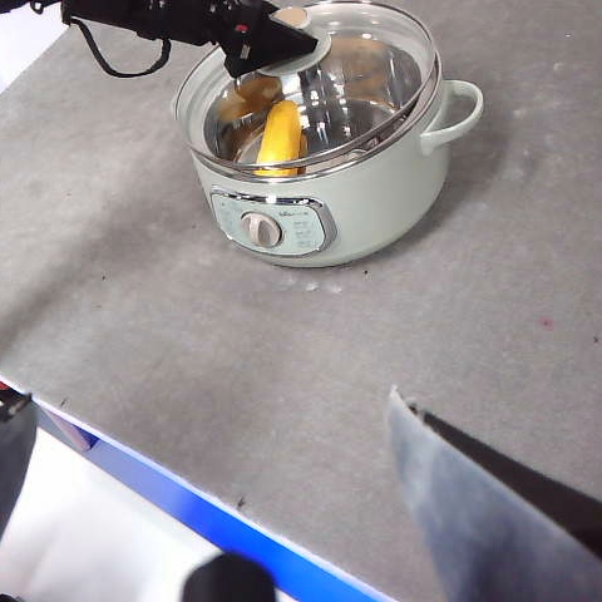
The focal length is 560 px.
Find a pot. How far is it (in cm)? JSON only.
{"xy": [358, 176], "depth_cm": 45.9}
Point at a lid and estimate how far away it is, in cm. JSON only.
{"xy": [350, 94], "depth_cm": 58.4}
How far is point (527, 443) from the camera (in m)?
0.418
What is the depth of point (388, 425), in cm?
45.8
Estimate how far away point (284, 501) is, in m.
0.449
